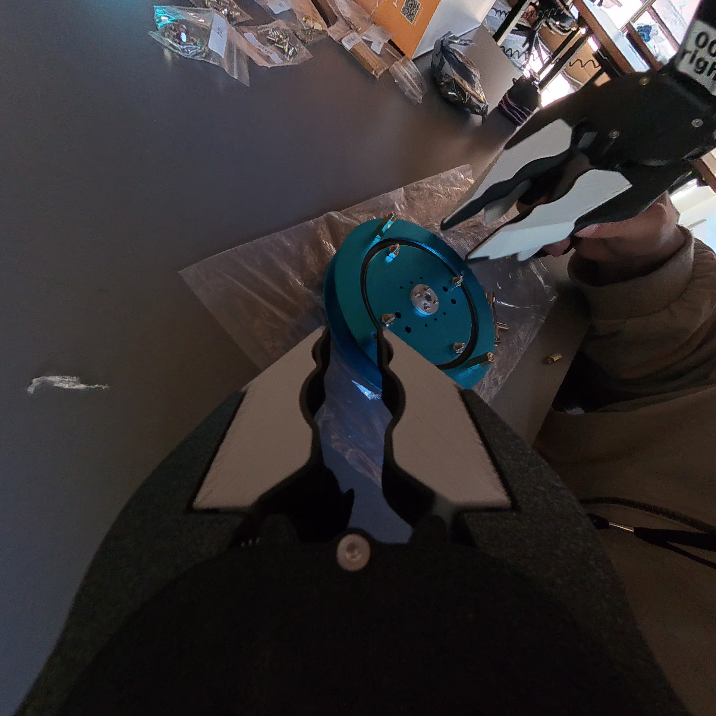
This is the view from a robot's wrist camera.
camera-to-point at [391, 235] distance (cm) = 19.2
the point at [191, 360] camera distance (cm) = 13.9
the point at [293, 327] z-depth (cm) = 16.8
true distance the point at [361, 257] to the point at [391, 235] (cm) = 3.4
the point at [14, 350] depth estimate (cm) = 11.2
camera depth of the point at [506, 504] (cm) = 6.3
